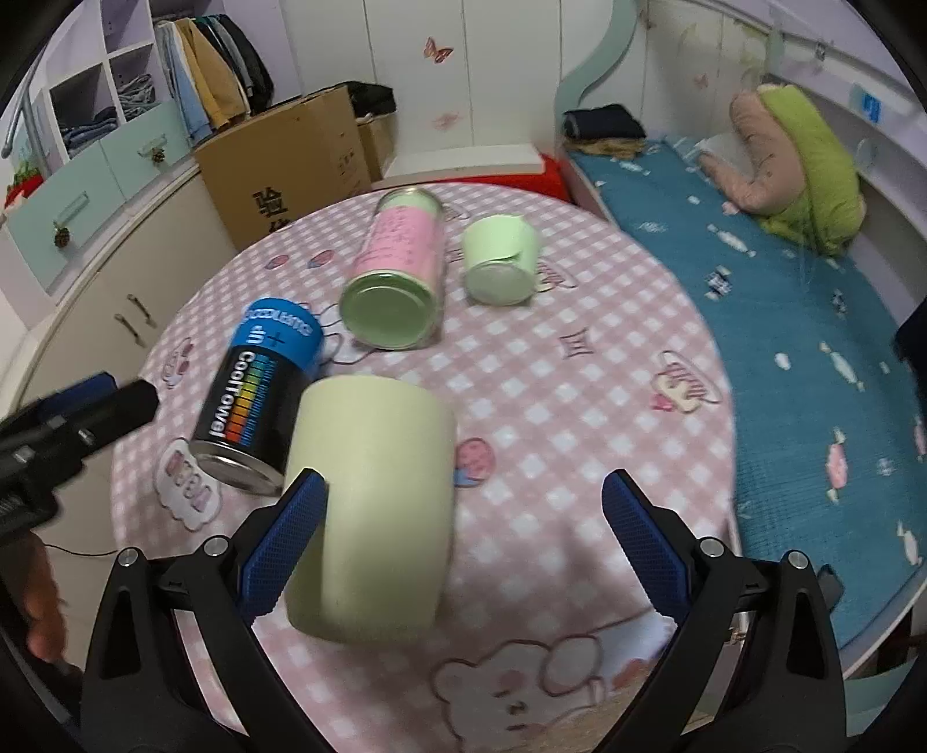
**Rebuilding this photo as paper cutout layers, should the small green cup near x=500, y=260 be placed behind the pale yellow-green cup near x=371, y=504?
(A) no
(B) yes**
B

**When rendering a z-buffer whose values increase with distance from the camera, which has the smaller value, the small green cup near x=500, y=260 or the pale yellow-green cup near x=371, y=504?
(A) the pale yellow-green cup
(B) the small green cup**
A

**If the picture loses rows of pixels from its top, does the small green cup near x=500, y=260 outlast the pale yellow-green cup near x=371, y=504?
(A) no
(B) yes**
A

